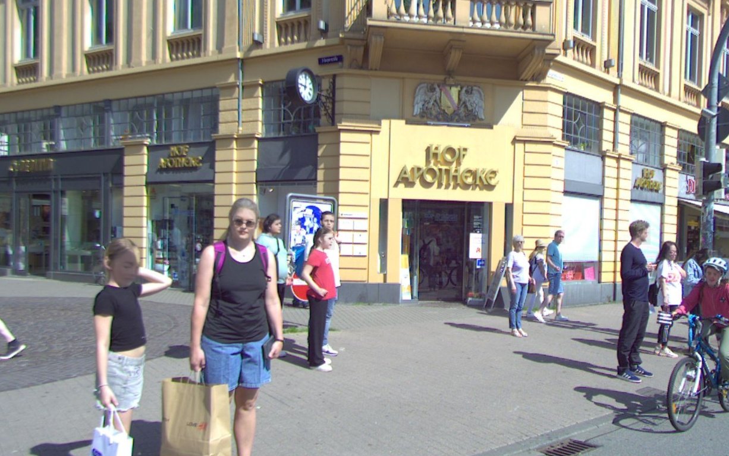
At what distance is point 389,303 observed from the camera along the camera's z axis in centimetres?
1314

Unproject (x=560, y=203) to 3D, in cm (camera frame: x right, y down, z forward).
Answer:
(471, -56, 1386)

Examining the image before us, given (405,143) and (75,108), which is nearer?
(405,143)

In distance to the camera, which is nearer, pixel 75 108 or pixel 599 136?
pixel 599 136

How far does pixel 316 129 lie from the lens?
1363 cm

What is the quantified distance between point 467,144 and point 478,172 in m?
0.64

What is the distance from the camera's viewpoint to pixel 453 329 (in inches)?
391

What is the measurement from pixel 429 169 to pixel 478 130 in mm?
1408

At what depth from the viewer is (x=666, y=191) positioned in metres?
16.9

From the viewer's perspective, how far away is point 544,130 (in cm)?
1351

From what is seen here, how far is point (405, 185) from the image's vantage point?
13.2 meters

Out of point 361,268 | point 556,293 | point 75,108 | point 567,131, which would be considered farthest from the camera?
point 75,108

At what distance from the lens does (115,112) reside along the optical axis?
17.7 metres

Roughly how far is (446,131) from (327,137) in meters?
2.71

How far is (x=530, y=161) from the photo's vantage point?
44.0ft

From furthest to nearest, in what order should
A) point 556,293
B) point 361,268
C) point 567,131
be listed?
point 567,131 > point 361,268 > point 556,293

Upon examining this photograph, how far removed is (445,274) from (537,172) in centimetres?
445

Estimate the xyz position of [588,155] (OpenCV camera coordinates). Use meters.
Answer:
(5.73, -1.77, 14.70)

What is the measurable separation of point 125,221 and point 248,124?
4745 mm

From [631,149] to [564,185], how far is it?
419 centimetres

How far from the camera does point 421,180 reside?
1328cm

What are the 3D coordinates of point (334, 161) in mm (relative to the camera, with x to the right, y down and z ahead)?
(-640, -1427, 13466)

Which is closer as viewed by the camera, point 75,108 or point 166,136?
point 166,136
